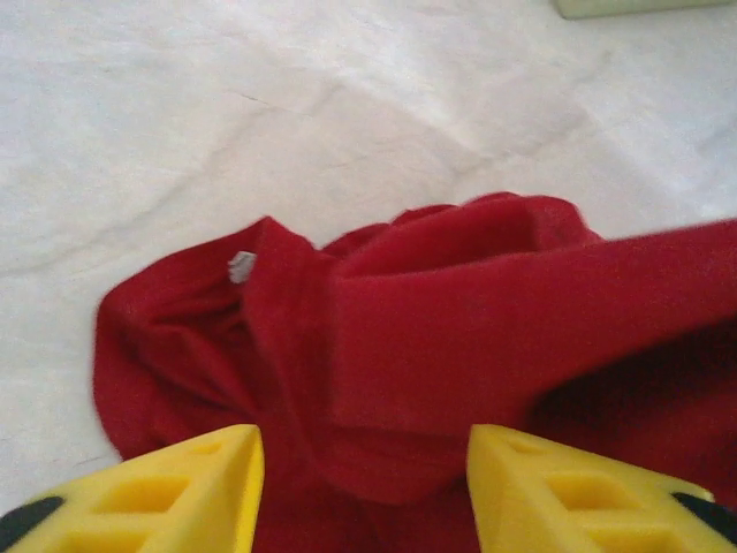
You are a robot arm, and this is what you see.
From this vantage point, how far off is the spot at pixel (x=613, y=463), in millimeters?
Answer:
72 mm.
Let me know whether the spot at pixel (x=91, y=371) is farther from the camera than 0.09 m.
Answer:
Yep.
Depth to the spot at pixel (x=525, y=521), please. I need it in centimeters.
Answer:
6.4 cm.
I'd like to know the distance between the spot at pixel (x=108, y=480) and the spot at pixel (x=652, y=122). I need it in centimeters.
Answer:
48.2 cm.
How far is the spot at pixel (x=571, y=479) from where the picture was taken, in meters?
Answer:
0.071 m.
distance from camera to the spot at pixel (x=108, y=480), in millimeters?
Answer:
68 mm.
